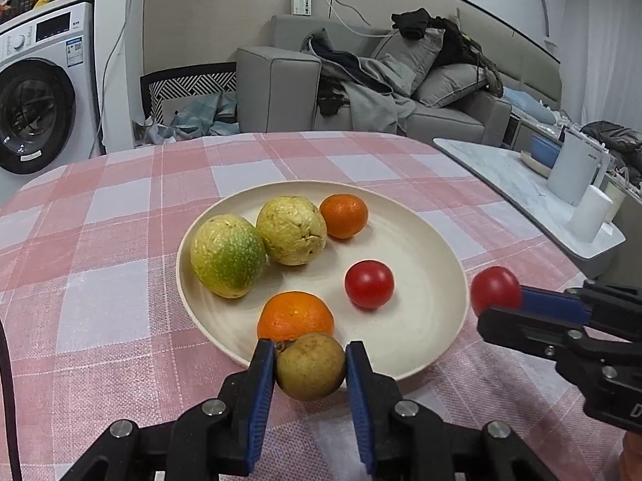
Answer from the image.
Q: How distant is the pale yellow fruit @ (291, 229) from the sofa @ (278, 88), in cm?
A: 94.2
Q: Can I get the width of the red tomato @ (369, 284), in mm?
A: 31
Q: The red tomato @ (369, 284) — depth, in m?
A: 0.185
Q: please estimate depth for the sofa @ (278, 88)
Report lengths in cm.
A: 92.1
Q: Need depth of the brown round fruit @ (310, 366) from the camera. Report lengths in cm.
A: 10.7
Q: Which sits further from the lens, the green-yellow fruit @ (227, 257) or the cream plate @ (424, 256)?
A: cream plate
